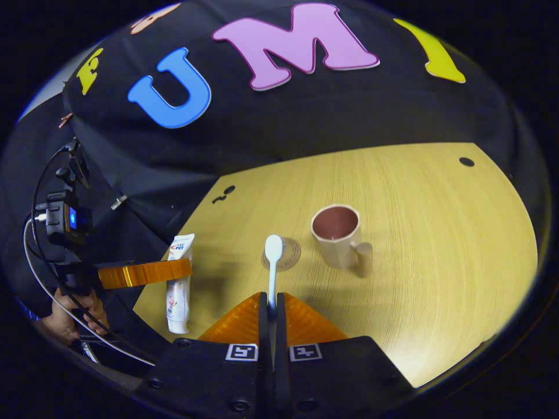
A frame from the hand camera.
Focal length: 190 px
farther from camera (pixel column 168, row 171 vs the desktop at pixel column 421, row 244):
pixel column 168, row 171
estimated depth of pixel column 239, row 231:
52.9 cm
